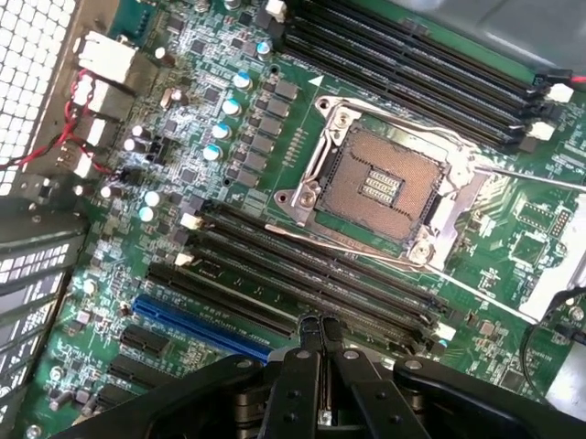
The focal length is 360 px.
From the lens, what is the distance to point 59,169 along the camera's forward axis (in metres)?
0.190

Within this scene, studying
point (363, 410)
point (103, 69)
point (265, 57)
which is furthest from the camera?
point (265, 57)

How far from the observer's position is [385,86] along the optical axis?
190 mm

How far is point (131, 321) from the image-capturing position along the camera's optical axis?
21.3 centimetres

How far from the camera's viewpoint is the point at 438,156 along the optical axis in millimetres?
199

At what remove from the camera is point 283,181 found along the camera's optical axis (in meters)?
0.202

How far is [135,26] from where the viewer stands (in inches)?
7.45

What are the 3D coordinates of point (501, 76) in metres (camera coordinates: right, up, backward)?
(0.112, 0.079, -0.190)

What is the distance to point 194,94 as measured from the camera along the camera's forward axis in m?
0.198

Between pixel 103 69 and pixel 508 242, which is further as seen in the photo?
pixel 508 242

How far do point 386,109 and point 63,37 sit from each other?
159 mm

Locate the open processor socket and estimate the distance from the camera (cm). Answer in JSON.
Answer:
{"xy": [385, 187], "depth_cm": 20.0}

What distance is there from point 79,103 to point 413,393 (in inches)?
7.38

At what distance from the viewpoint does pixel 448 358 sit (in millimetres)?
211

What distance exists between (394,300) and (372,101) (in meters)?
0.111

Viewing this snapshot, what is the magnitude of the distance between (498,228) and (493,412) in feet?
0.482

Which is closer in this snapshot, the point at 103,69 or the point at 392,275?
the point at 103,69

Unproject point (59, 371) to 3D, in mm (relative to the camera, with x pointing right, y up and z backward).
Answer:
(-140, -89, -214)
